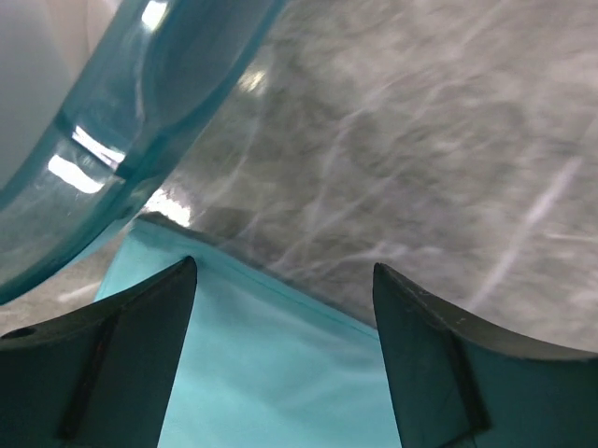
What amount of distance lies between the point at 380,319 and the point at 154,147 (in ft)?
0.33

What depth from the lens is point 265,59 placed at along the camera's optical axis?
0.438 ft

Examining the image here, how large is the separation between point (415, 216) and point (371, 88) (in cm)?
5.5

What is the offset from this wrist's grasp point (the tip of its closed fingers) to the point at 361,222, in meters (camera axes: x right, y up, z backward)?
(0.032, 0.019, -0.004)

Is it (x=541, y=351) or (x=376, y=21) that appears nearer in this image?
(x=541, y=351)

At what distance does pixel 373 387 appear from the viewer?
0.18 metres

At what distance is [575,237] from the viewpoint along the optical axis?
157 mm

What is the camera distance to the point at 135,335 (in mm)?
95

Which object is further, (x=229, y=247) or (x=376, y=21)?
(x=229, y=247)

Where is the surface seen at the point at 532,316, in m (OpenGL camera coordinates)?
(0.109, -0.042, -0.169)

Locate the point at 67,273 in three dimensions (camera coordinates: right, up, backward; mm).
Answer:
(-99, -20, -157)

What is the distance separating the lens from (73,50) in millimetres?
130

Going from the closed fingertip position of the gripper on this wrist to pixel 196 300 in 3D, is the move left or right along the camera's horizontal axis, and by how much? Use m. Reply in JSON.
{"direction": "left", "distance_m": 0.039}

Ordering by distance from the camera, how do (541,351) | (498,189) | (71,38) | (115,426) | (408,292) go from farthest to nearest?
1. (498,189)
2. (71,38)
3. (408,292)
4. (115,426)
5. (541,351)

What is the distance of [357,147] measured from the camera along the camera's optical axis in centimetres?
14.4

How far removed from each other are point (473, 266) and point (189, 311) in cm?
12.2

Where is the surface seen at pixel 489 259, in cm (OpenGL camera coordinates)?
(8.4, -1.5, -16.0)

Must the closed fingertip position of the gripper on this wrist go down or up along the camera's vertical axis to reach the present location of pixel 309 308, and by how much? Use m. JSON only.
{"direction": "down", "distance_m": 0.019}

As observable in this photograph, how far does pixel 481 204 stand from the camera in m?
0.15

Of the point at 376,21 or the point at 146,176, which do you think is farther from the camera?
the point at 376,21

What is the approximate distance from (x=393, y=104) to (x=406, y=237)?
0.06m

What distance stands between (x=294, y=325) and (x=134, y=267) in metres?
0.07

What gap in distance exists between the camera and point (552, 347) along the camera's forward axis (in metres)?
0.07

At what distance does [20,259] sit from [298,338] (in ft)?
0.41

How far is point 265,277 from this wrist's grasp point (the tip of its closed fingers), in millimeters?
14

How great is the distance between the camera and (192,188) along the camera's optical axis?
5.79 inches

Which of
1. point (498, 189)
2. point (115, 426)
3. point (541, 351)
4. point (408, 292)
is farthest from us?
point (498, 189)
